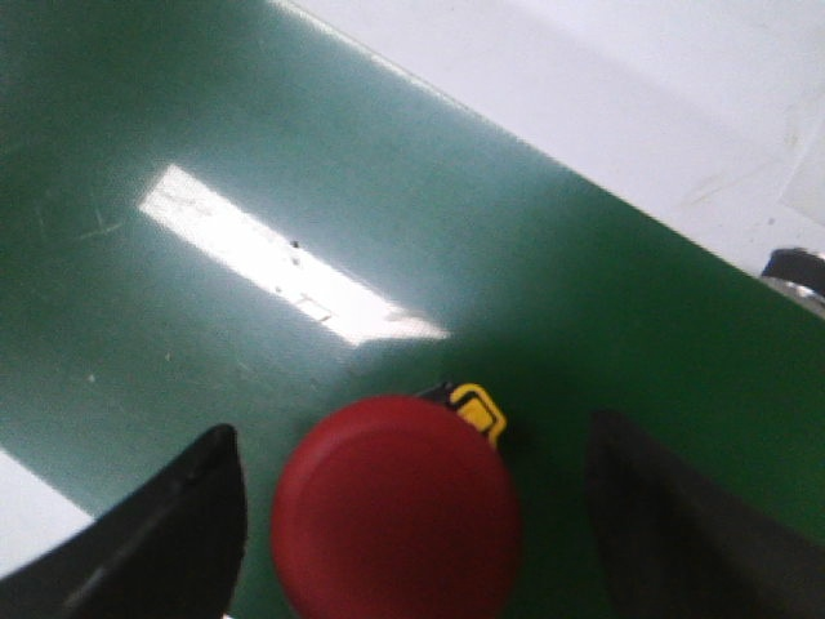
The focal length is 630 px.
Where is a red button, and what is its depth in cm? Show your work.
Location: (396, 522)
Edge pixels: (273, 507), (517, 507)
Size in the image = 517 − 273 = 244 px
Real size ≈ 4.2 cm
Distance from the camera = focal length × real size ÷ size in the image = 630 × 4.2 ÷ 244 = 10.8 cm
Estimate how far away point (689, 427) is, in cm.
16.8
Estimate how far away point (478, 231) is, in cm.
17.6
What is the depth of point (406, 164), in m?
0.18
